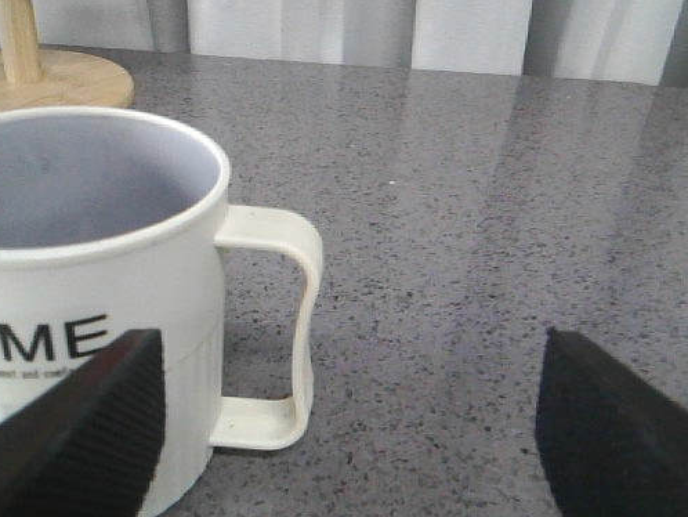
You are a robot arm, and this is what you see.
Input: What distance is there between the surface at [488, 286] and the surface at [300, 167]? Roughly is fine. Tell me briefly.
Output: Close to 5 inches.
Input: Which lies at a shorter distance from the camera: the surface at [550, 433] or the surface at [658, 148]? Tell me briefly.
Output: Looks like the surface at [550, 433].
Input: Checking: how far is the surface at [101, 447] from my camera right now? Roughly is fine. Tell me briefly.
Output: Depth: 4 inches.
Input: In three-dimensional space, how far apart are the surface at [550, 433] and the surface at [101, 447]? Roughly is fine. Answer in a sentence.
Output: That's roughly 3 inches.
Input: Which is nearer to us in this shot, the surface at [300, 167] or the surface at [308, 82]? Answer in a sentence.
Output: The surface at [300, 167] is nearer the lens.
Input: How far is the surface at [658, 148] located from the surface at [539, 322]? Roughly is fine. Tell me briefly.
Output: About 9 inches.
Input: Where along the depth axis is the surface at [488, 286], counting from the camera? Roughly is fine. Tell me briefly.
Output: Somewhere near 12 inches.
